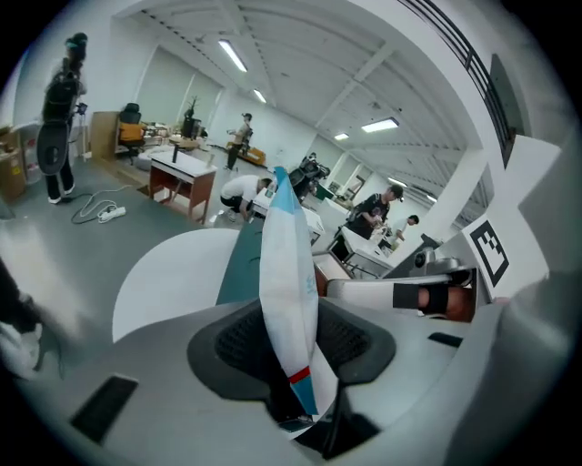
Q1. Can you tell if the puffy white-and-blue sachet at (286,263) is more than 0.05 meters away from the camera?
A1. Yes

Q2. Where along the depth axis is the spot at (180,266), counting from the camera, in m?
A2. The camera is 0.257 meters from the spot at (180,266).

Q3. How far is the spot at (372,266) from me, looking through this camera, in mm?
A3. Looks like 1513 millimeters.

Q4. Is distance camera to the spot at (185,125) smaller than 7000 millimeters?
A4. Yes

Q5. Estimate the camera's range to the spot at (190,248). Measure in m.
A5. About 0.304 meters from the camera.

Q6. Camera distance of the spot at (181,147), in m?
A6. It's roughly 2.952 meters from the lens.

